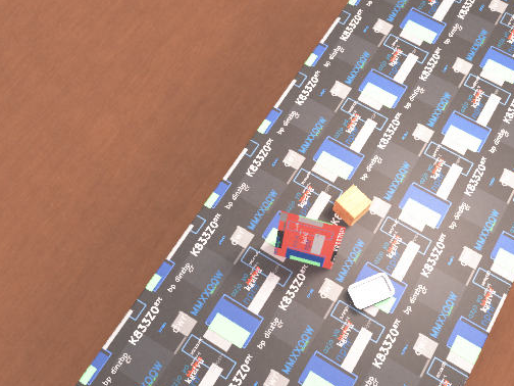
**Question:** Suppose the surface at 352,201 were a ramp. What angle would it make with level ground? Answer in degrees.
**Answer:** 0°

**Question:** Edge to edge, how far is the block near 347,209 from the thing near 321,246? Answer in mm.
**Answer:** 59 millimetres

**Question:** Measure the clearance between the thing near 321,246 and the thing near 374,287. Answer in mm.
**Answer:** 42 millimetres

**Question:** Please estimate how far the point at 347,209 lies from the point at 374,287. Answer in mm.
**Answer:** 137 millimetres

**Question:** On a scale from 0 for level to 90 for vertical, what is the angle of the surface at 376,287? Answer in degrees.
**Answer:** 0°

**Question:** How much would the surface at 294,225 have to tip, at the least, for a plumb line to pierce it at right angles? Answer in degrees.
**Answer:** 79°

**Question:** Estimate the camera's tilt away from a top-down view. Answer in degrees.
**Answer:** 24°

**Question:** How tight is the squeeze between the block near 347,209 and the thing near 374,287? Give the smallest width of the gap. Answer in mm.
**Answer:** 96 millimetres

